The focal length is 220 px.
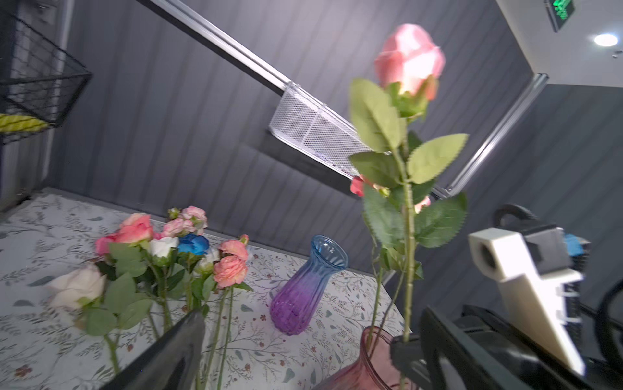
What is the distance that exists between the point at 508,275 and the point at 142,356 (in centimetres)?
20.7

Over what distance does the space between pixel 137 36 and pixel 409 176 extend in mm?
594

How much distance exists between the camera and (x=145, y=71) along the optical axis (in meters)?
0.478

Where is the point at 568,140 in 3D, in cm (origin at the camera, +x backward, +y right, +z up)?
(-66.7, 78.7, 15.8)

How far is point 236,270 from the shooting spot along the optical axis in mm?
489

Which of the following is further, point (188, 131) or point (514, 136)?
point (514, 136)

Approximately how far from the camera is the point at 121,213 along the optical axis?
1.787 feet

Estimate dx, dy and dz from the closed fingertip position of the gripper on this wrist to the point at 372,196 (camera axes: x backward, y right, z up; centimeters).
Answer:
(-8.6, 5.0, 5.0)

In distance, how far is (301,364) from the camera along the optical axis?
483 millimetres

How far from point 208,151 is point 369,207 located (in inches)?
21.21

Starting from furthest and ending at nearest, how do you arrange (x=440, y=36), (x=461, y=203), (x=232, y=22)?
(x=440, y=36)
(x=232, y=22)
(x=461, y=203)

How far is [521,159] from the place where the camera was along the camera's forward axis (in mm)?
751

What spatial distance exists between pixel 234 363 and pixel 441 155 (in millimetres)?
480

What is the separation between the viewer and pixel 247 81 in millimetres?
541

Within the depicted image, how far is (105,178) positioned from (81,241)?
0.580 feet

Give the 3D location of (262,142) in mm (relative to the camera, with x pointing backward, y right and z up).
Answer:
(-620, -141, 139)

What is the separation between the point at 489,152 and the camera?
2.736 ft

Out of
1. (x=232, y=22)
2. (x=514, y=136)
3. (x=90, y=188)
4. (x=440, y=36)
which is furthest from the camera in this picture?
(x=514, y=136)

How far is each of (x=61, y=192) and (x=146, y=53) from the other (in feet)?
1.229

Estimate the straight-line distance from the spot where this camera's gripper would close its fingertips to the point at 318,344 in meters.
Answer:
0.545

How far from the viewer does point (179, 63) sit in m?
0.488

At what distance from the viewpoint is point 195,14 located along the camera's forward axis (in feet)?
1.469

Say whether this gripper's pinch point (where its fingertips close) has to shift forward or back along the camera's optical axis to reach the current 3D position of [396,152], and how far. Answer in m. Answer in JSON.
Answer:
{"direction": "forward", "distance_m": 0.069}

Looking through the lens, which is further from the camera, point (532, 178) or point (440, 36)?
point (532, 178)

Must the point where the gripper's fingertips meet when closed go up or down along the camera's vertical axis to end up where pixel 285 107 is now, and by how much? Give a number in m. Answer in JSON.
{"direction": "up", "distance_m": 0.255}

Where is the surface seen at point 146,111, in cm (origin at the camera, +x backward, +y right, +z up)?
(-51.2, -38.8, 18.2)

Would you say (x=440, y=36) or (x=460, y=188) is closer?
(x=440, y=36)
